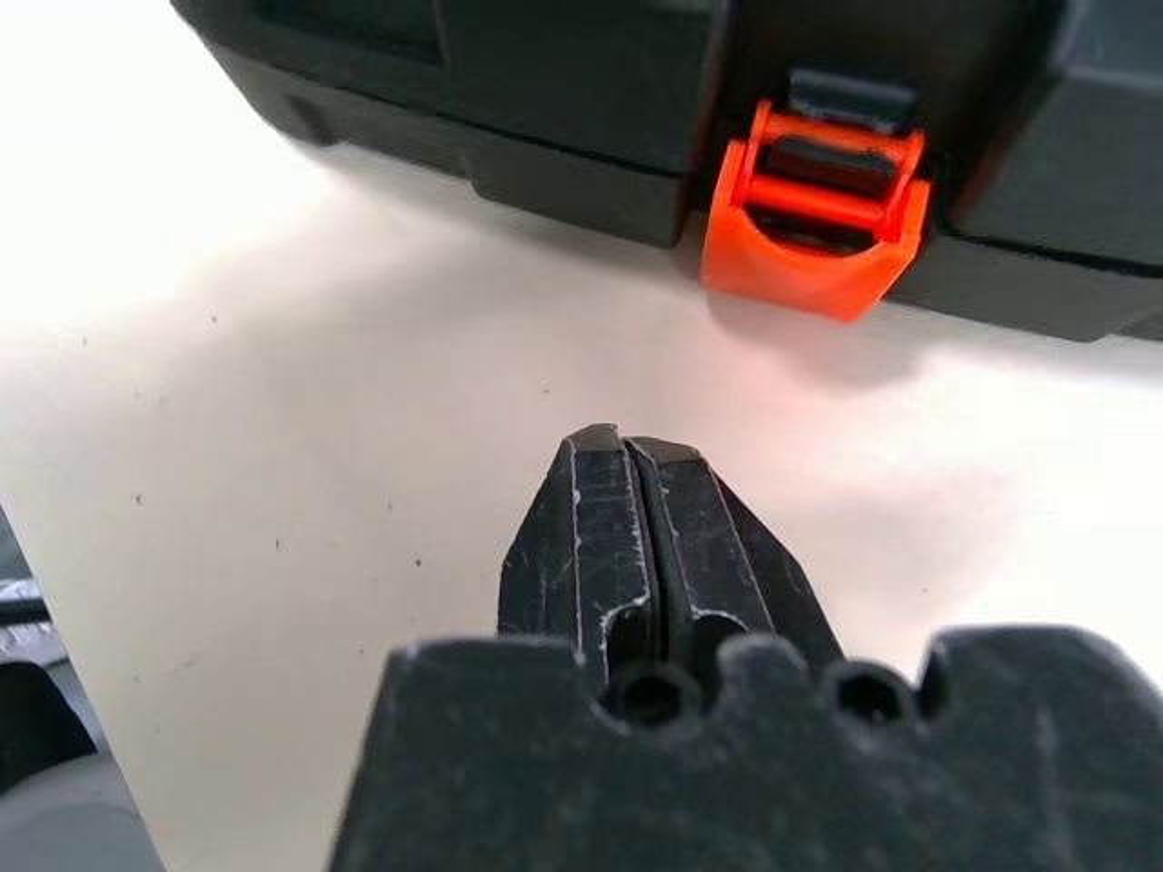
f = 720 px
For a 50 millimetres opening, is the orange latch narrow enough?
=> yes
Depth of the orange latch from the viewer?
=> 104 millimetres
